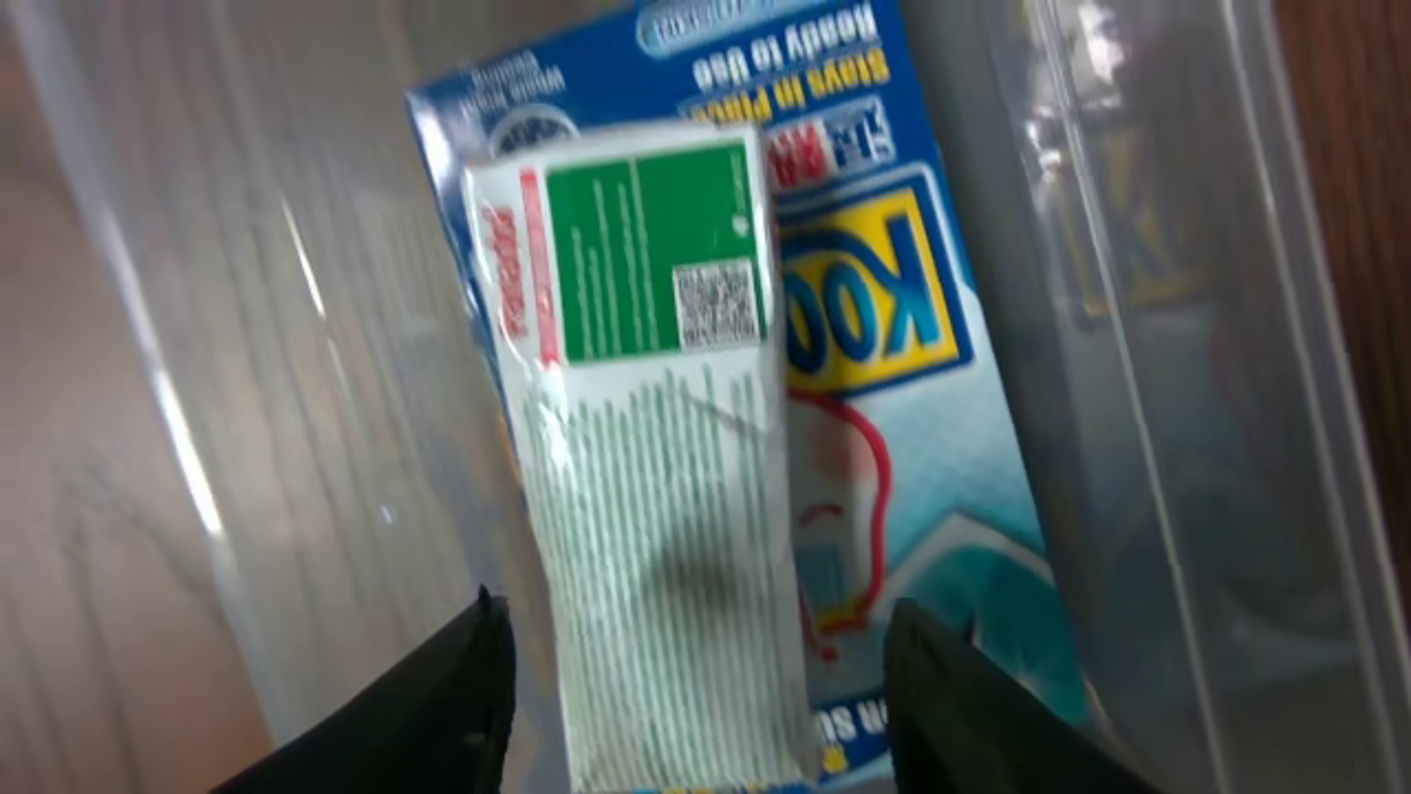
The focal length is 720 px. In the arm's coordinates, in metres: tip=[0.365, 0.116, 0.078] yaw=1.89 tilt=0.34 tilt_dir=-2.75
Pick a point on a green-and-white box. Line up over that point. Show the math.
Green-and-white box: pixel (651, 444)
Spot straight below the gripper: (703, 581)
Gap right in the picture ≈ -0.008 m
Gap up in the picture ≈ 0.024 m
Picture right, in the arm's axes = (cos(yaw), sin(yaw)) = (cos(1.89), sin(1.89)) = (-0.314, 0.949)
Picture up, in the arm's axes = (-sin(yaw), cos(yaw)) = (-0.949, -0.314)
Move = gap right × picture right + gap up × picture up = -0.008 × (-0.314, 0.949) + 0.024 × (-0.949, -0.314) = (-0.020, -0.015) m
Goal = tip + move = (0.365, 0.116) + (-0.020, -0.015) = (0.345, 0.101) m
Distance to move = √((-0.020)² + (-0.015)²) = 0.025 m
Lined up before moving (within 0.02 m)? 0.025 ≥ 0.02, so no
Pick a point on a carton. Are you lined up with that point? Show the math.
Carton: pixel (905, 290)
Spot straight below the gripper: (703, 581)
Gap right in the picture ≈ 0.039 m
Gap up in the picture ≈ 0.051 m
Picture right, in the arm's axes = (cos(yaw), sin(yaw)) = (cos(1.89), sin(1.89)) = (-0.314, 0.949)
Picture up, in the arm's axes = (-sin(yaw), cos(yaw)) = (-0.949, -0.314)
Move = gap right × picture right + gap up × picture up = 0.039 × (-0.314, 0.949) + 0.051 × (-0.949, -0.314) = (-0.061, 0.021) m
Goal = tip + move = (0.365, 0.116) + (-0.061, 0.021) = (0.304, 0.137) m
Distance to move = √((-0.061)² + 0.021²) = 0.065 m
Lined up (within 0.02 m)? 0.065 ≥ 0.02, so no
